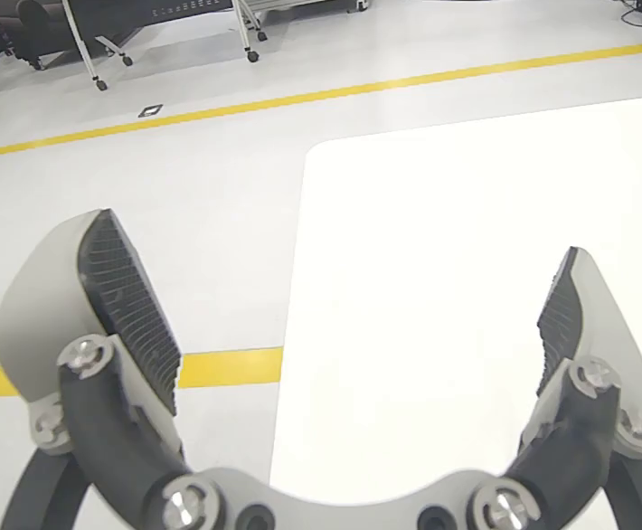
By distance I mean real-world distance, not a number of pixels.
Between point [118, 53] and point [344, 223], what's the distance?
332.5 centimetres
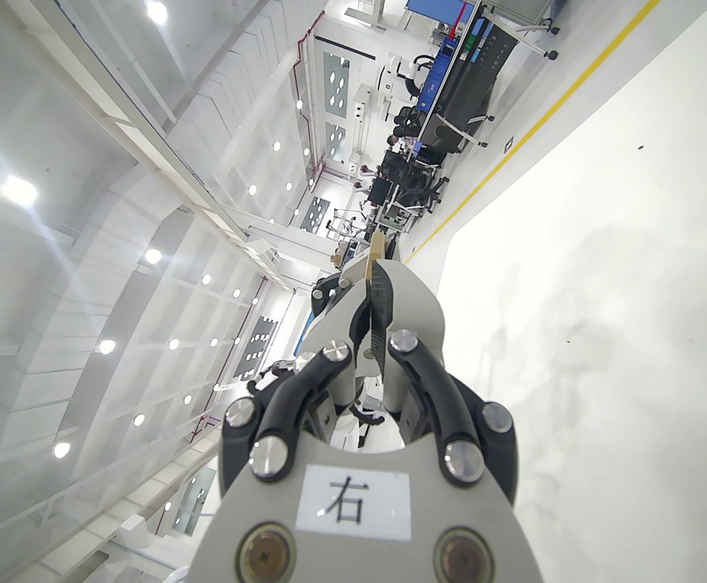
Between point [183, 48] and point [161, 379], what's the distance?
458.6 centimetres
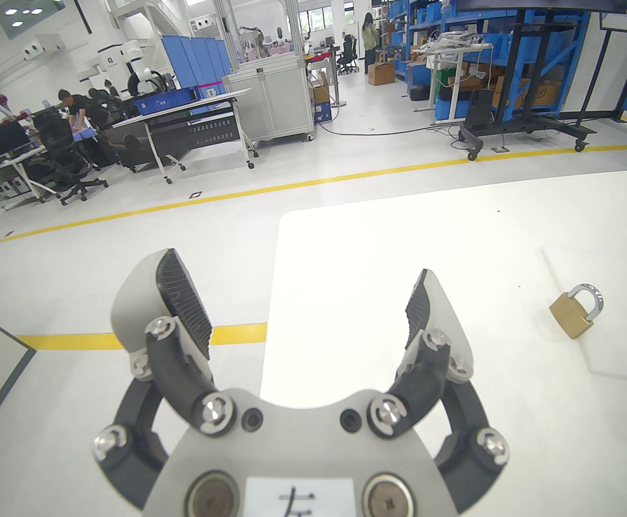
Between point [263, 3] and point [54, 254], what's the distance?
354.2 centimetres
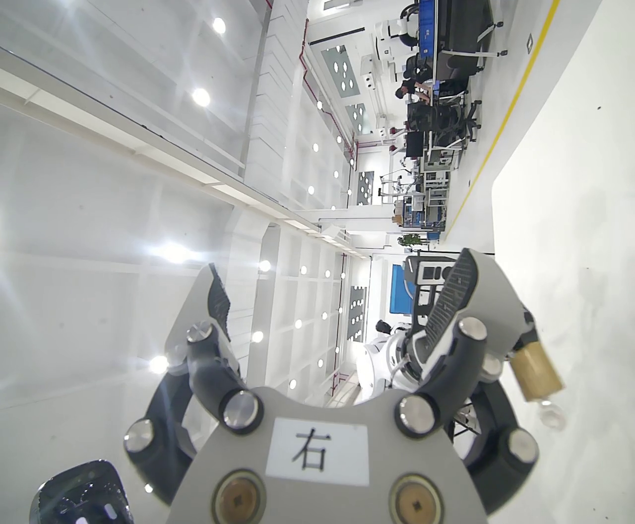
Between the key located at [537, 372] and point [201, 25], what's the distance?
471.2 centimetres
